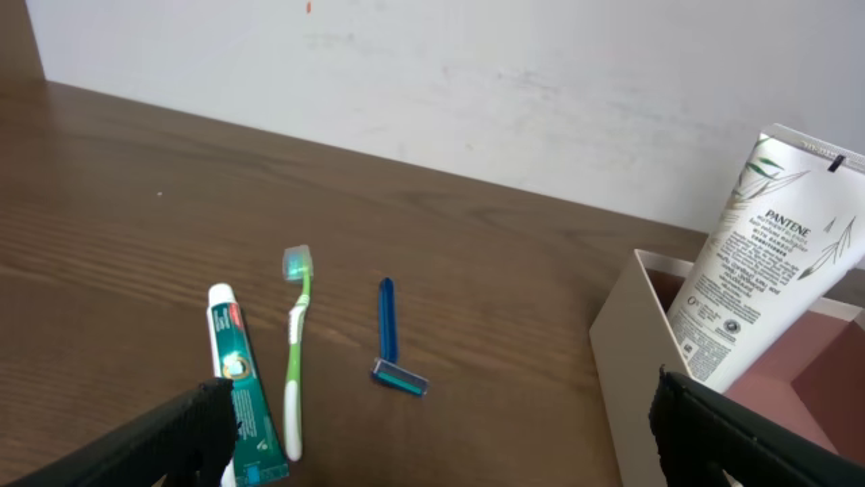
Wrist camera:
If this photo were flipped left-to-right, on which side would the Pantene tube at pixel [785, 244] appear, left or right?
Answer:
left
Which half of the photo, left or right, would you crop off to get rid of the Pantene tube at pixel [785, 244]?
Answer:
right
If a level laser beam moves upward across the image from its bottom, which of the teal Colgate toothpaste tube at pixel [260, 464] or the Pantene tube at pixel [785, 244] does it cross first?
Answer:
the teal Colgate toothpaste tube
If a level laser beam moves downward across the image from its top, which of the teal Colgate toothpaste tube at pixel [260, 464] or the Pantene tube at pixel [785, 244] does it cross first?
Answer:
the Pantene tube
